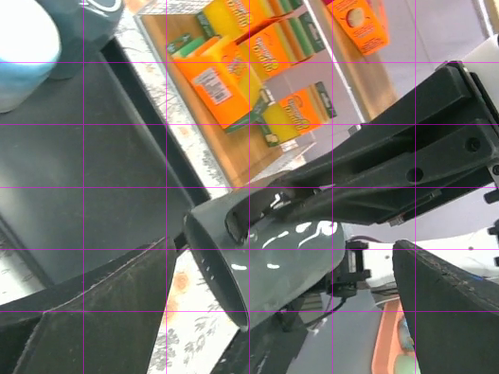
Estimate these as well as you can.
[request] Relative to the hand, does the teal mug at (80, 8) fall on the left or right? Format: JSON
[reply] {"estimate": "left"}
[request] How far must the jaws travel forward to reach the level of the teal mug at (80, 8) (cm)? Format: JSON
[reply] {"estimate_cm": 26.8}
